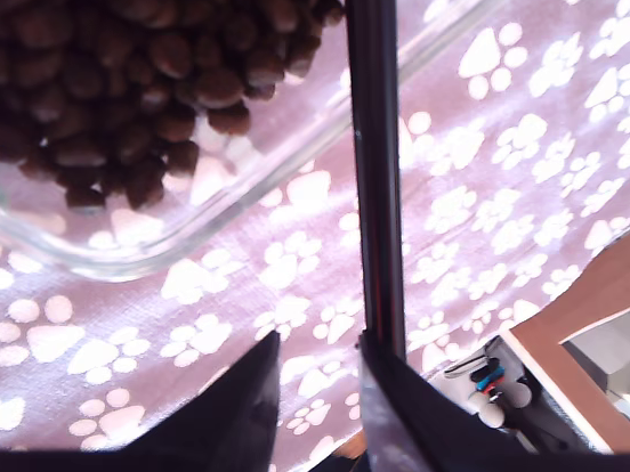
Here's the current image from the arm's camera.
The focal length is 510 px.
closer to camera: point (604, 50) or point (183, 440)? point (183, 440)
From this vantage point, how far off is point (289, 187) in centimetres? 20.9
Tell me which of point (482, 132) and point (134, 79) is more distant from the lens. point (482, 132)
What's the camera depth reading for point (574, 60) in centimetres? 25.0
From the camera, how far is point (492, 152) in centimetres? 26.5
